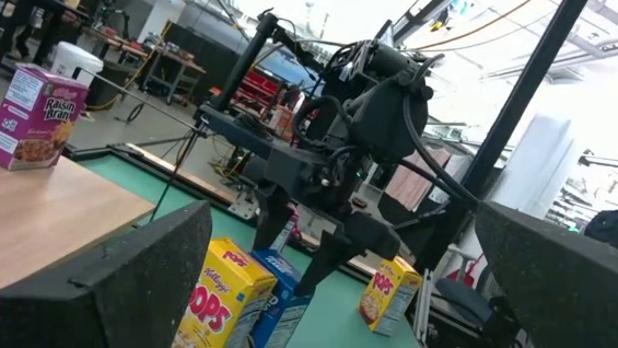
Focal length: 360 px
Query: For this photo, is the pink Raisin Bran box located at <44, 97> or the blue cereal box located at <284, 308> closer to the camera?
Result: The blue cereal box.
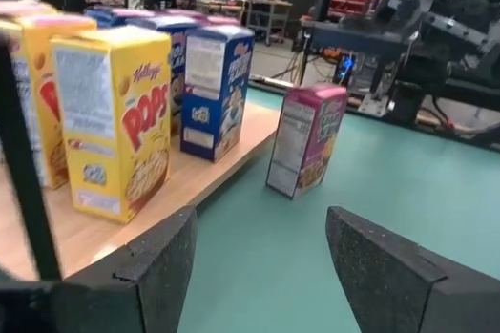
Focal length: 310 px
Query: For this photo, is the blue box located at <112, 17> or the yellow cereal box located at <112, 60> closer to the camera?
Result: The yellow cereal box.
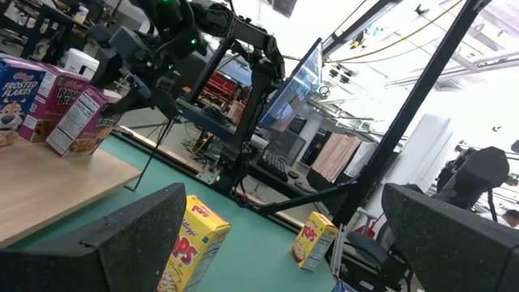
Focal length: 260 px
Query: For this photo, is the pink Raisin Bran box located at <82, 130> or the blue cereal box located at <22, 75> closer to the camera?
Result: The blue cereal box.
